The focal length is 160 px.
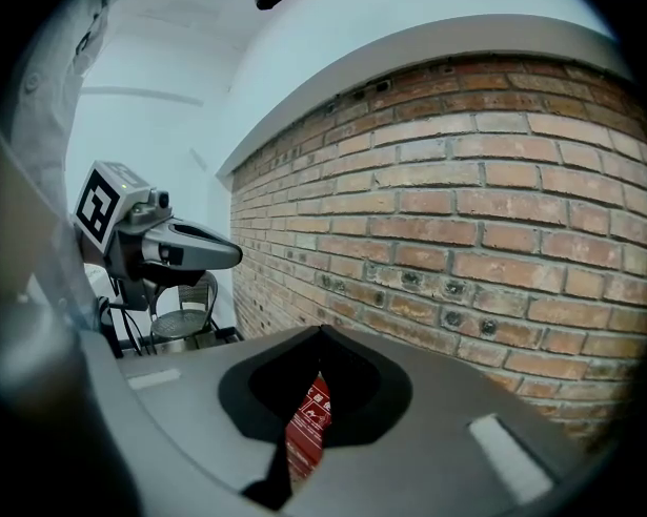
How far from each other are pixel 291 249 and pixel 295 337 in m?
0.539

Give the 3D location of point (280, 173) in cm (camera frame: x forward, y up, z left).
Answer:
(63.4, 37.4, 19.1)

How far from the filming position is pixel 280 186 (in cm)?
64.0

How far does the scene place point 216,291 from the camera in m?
0.949

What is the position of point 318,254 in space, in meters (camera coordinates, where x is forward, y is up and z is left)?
(0.514, 0.012, 0.017)

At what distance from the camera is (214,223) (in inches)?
43.37

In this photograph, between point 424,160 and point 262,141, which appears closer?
point 424,160

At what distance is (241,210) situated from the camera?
3.246 feet

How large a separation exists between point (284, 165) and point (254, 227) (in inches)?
15.55

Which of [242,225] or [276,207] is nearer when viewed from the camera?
[276,207]

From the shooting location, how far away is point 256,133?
0.546 metres

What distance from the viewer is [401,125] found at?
0.940 feet

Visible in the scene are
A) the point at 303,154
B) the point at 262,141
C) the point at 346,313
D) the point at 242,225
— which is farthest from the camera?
the point at 242,225

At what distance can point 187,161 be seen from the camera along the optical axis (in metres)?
0.880

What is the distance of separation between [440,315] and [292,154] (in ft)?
2.350

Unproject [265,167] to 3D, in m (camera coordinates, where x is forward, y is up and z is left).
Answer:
(0.725, 0.472, 0.302)

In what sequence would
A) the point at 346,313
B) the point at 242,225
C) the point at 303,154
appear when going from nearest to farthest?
the point at 346,313 < the point at 303,154 < the point at 242,225

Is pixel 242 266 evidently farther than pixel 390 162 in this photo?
Yes

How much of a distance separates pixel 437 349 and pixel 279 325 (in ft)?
2.179

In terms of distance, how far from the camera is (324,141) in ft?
1.475

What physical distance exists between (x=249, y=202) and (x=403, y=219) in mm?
866

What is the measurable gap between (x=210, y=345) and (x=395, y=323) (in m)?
1.541

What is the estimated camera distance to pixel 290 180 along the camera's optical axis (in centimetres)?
58.4
